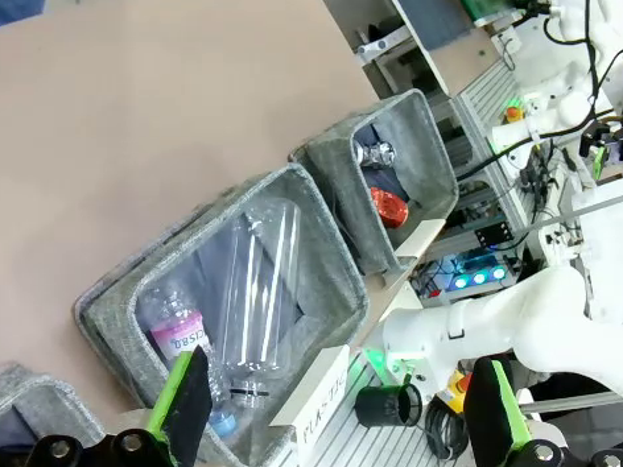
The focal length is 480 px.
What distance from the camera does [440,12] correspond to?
157.9 centimetres

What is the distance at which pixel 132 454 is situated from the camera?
0.301 ft

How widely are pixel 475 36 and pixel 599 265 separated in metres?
1.181

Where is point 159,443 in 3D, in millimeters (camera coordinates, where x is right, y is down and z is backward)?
(-34, 47, -97)

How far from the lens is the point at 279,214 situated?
591 mm

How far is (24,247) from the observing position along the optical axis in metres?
0.404

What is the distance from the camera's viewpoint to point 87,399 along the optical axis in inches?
16.06

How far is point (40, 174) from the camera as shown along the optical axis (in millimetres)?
432

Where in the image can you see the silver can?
(376, 155)

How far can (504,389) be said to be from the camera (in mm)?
114

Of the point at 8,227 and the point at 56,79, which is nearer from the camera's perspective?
the point at 8,227

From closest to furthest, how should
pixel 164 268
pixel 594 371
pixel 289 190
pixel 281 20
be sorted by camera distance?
pixel 164 268, pixel 289 190, pixel 594 371, pixel 281 20

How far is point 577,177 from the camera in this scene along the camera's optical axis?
2122mm

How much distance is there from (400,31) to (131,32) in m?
1.474

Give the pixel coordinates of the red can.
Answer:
[388,206]

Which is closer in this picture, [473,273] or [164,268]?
[164,268]

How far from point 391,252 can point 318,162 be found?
0.162 metres

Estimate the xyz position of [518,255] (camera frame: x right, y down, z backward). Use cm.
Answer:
(84.4, 8.4, -183.6)

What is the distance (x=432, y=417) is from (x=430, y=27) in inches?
51.40
